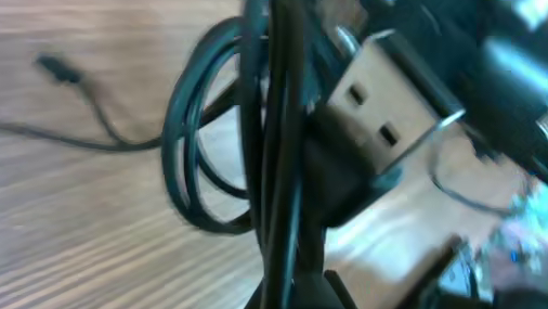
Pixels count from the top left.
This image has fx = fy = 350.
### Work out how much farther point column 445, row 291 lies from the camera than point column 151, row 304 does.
170 mm

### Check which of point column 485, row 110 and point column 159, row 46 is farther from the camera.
Point column 159, row 46

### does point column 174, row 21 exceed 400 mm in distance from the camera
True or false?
False

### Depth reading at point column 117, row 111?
237 mm

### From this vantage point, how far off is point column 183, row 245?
255 mm

